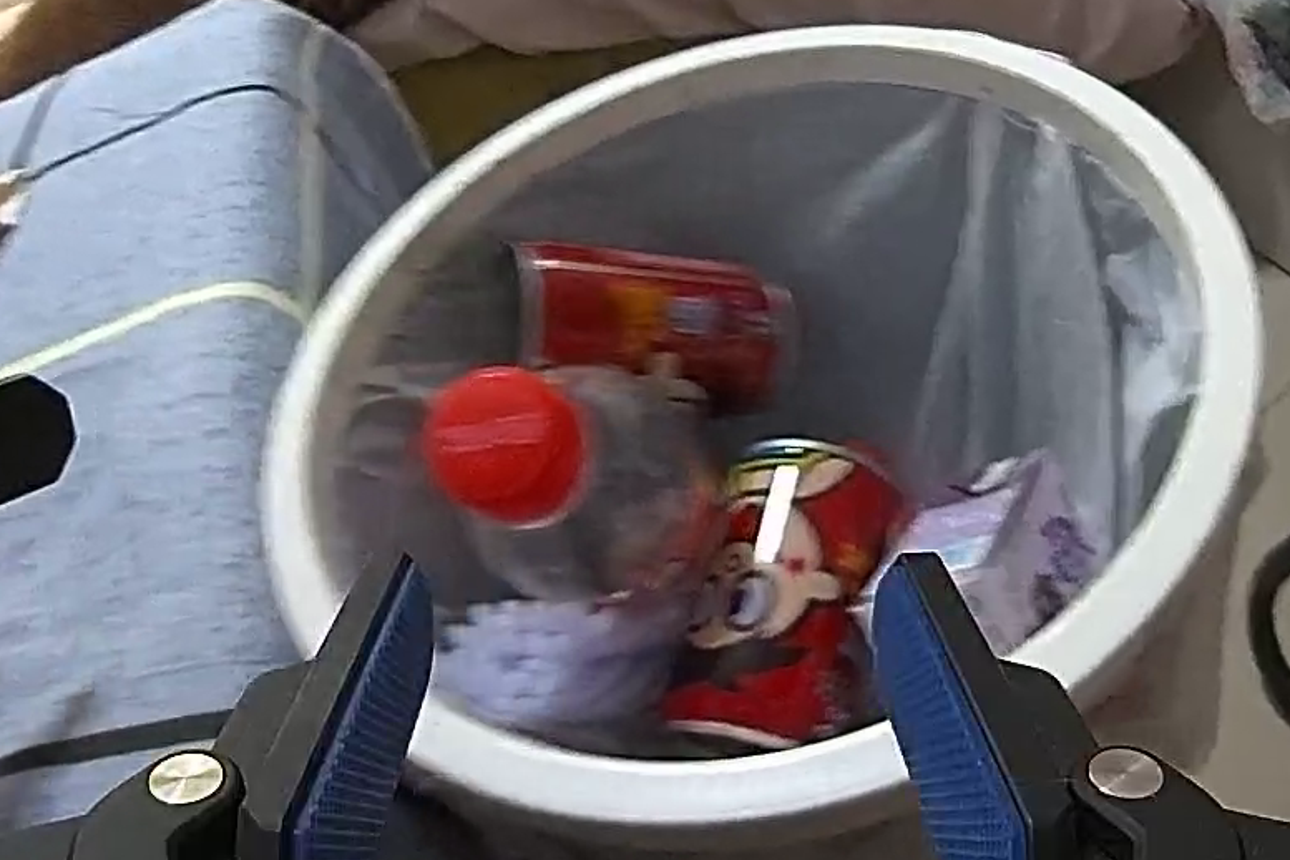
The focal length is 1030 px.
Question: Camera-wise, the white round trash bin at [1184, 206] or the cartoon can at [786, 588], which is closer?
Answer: The white round trash bin, I think.

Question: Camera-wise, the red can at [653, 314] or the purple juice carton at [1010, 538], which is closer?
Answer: The purple juice carton, I think.

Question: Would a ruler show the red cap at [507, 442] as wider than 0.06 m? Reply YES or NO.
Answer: NO.

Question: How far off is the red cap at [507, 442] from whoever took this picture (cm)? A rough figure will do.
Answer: About 20 cm.

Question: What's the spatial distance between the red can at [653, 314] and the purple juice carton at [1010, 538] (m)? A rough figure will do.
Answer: They're about 0.12 m apart.

